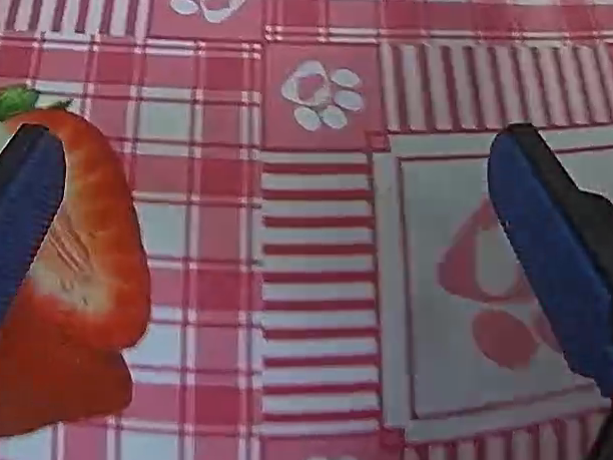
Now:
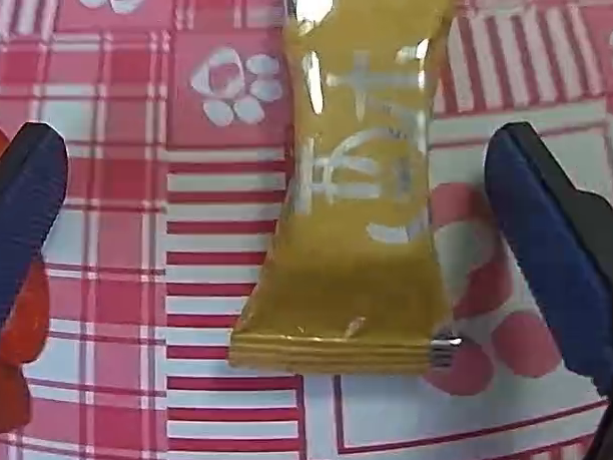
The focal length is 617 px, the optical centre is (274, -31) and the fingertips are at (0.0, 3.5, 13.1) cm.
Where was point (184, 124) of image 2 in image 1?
[277, 129]
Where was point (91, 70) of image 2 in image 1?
[187, 75]
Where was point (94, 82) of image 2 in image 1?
[190, 86]
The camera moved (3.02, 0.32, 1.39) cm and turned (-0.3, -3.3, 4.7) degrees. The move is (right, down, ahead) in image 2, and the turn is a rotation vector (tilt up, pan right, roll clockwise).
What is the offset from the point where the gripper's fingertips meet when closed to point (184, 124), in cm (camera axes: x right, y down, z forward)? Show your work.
Same point in image 1: (277, 129)
Lens distortion: small
With the camera's turn undone = (277, 129) rotated by (0.3, 3.3, -4.7) degrees = (326, 124)
Parallax in x = 326 − 184 = 142 px
Pixels from centre = 326 − 274 = 52 px
Depth = (focal length × move right − pixels from centre × move ahead) ÷ parallax = (617 × 3.02 − 52 × 1.39) ÷ 142 = (1863.34 − 72.28) ÷ 142 = 1791.06 ÷ 142 = 12.6 cm
Right of the camera = (x − centre x) × depth ÷ focal length = (184 − 274) × 12.6 ÷ 617 = -1.8 cm
Down from the camera = (y − centre y) × depth ÷ focal length = (124 − (-31)) × 12.6 ÷ 617 = 3.2 cm
Offset = (right, down, depth) − fingertips = (-1.8, 3.2, 12.6) − (0.0, 3.5, 13.1) = (-1.8, -0.3, -0.5) cm
Between the fingers? yes
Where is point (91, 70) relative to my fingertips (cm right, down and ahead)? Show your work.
Same point in image 1: (187, 75)
Lens distortion: small
With the camera's turn undone = (187, 75) rotated by (0.3, 3.3, -4.7) degrees = (232, 76)
Parallax in x = 232 − 91 = 141 px
Pixels from centre = 232 − 274 = -42 px
Depth = (focal length × move right − pixels from centre × move ahead) ÷ parallax = (617 × 3.02 − (-42) × 1.39) ÷ 141 = (1863.34 − (-58.38)) ÷ 141 = 1921.72 ÷ 141 = 13.6 cm
Right of the camera ≈ -4.2 cm
Down from the camera ≈ 2.3 cm
Offset = (right, down, depth) − fingertips = (-4.2, 2.3, 13.6) − (0.0, 3.5, 13.1) = (-4.2, -1.2, 0.5) cm
Between the fingers? maybe
